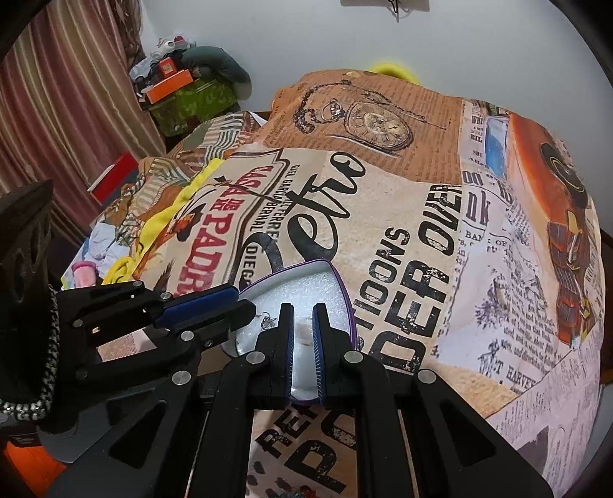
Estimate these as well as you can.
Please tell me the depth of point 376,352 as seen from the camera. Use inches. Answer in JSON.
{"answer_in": 6.3}
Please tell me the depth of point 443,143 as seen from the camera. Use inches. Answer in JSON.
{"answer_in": 14.6}
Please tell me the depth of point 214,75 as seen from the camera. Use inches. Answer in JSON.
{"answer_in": 43.6}
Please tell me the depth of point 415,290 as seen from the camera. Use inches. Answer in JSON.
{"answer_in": 7.0}
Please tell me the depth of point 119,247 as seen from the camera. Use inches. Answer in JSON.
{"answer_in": 21.3}
